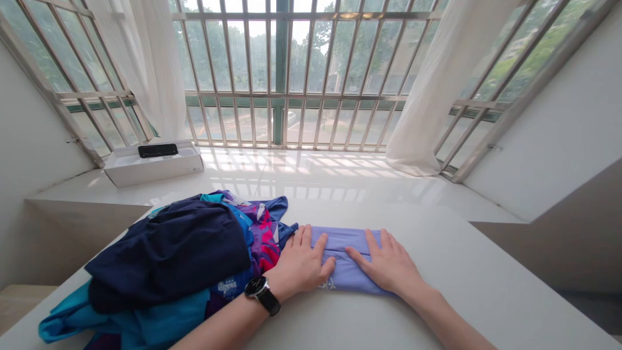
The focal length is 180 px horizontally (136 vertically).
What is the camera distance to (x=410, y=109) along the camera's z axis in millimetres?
926

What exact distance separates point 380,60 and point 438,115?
438mm

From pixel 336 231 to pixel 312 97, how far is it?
894 millimetres

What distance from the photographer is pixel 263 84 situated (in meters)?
0.959

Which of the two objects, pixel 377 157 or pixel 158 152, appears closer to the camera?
pixel 158 152

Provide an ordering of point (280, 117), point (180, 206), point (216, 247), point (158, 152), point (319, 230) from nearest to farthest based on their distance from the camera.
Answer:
point (216, 247)
point (180, 206)
point (319, 230)
point (158, 152)
point (280, 117)

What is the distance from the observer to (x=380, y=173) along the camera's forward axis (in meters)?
0.983

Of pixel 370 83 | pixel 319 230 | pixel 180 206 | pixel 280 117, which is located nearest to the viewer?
pixel 180 206

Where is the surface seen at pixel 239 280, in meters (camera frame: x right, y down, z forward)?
(-0.124, 0.238, 0.313)

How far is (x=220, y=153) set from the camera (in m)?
1.172

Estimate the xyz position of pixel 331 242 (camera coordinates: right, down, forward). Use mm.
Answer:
(41, 198, 435)

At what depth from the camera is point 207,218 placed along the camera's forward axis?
1.113 ft

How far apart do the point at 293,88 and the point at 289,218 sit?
4.844 feet

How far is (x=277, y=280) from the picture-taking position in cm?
30.2

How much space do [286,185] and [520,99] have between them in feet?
4.194

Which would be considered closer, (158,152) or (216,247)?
(216,247)

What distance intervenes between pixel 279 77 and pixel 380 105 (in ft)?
1.981

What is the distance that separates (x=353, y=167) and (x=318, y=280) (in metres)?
0.759

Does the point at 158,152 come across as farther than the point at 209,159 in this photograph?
No

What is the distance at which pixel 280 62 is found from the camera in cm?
86.0

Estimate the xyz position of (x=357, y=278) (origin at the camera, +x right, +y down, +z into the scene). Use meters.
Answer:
(0.081, 0.252, 0.376)

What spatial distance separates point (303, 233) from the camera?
44.0 centimetres

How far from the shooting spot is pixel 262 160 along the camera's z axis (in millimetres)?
1233
